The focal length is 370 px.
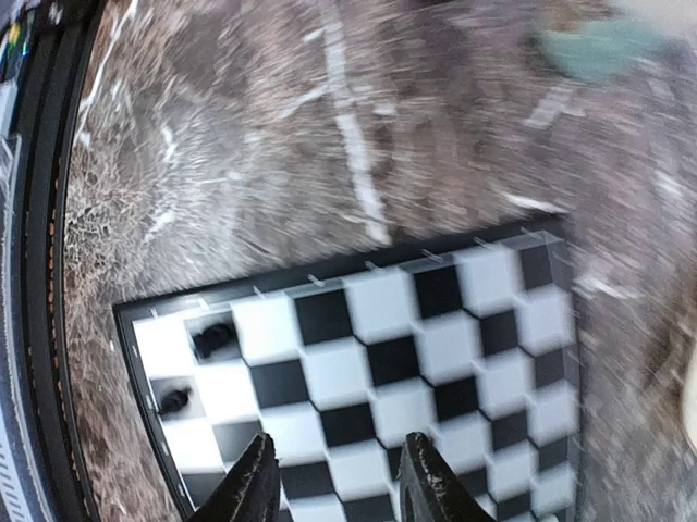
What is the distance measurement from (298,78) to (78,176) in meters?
0.16

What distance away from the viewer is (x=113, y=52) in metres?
0.21

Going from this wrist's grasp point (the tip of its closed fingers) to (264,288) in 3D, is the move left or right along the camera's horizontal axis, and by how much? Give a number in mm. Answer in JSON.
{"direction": "left", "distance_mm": 40}

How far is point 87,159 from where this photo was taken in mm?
211

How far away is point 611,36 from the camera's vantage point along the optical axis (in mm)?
155

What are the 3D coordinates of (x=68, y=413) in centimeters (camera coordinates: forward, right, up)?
(20.8, -19.8, -11.1)

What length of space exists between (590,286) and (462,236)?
0.11 m

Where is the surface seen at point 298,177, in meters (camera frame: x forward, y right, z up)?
(0.212, -0.023, 0.049)

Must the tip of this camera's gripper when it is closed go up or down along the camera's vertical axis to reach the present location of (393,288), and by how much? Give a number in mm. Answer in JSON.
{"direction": "up", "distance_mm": 38}

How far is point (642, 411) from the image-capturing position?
0.697ft

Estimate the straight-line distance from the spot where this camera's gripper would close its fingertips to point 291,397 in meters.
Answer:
0.11

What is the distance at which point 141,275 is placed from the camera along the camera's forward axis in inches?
8.28

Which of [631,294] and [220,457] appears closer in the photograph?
[220,457]

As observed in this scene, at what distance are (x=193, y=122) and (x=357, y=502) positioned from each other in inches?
10.07

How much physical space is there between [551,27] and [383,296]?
22.2 centimetres

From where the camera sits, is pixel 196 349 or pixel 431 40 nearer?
pixel 196 349

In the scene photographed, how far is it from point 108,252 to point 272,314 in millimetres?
120

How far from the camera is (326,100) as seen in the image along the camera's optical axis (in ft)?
0.70

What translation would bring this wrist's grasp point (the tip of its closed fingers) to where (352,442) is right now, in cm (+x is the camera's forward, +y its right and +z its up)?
(10.0, 0.7, -4.9)

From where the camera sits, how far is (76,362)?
20.9cm

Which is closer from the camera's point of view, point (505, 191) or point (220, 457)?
point (220, 457)

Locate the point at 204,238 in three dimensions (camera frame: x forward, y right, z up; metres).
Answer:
(0.211, -0.080, 0.014)

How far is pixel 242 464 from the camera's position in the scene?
0.245 ft

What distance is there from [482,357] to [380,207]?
10.4 centimetres

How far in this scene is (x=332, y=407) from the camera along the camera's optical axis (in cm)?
19.4
